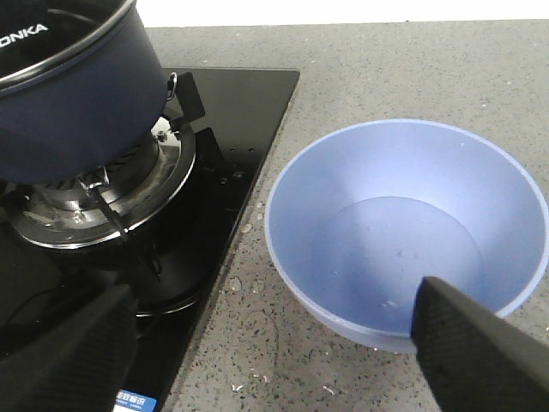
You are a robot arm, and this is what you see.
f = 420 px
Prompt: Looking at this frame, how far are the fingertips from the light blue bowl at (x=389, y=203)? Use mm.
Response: 205 mm.

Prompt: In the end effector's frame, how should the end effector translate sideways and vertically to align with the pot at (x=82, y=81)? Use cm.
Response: Left by 11.7 cm, up by 4.6 cm.

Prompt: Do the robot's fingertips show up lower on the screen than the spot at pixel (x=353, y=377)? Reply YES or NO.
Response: NO.

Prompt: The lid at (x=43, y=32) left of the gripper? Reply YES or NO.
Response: YES.

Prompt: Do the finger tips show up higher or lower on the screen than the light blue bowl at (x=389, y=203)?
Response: Lower.

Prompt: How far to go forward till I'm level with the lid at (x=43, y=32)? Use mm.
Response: 185 mm.

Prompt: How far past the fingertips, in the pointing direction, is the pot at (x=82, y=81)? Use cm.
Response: 17.1 cm.

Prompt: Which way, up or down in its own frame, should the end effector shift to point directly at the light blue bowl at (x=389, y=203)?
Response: Down.

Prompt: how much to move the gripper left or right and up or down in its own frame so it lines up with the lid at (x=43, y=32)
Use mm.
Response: Left by 143 mm, up by 74 mm.

